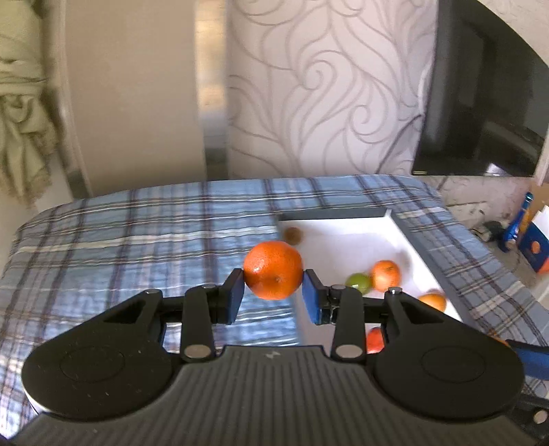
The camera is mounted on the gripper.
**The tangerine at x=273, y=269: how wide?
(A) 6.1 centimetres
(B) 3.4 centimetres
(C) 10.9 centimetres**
(B)

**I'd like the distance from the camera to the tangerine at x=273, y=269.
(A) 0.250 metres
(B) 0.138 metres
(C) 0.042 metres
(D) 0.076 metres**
(B)

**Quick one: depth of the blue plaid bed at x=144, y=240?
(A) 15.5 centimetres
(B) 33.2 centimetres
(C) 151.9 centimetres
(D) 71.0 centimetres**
(B)

